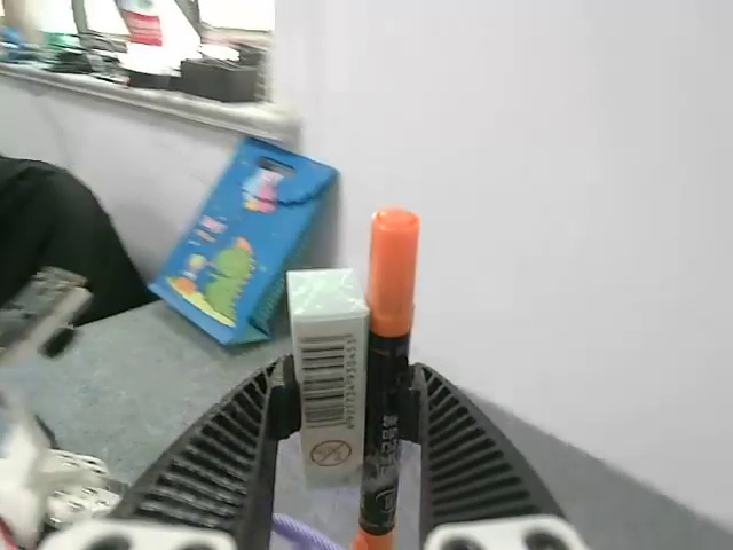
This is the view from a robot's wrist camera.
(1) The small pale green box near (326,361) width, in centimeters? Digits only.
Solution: 1.6
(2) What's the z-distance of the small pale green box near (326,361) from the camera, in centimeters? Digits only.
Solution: 11.6
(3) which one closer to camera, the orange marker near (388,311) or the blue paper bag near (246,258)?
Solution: orange marker
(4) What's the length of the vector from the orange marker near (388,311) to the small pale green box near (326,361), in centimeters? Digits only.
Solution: 1.9
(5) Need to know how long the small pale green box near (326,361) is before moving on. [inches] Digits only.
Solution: 2.2
